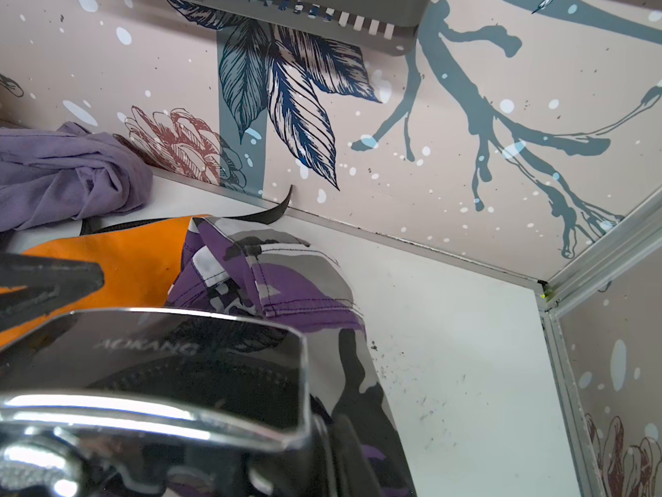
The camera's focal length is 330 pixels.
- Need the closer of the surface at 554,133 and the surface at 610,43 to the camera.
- the surface at 610,43
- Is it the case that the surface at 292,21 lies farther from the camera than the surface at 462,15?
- no
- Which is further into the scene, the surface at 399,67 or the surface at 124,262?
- the surface at 399,67
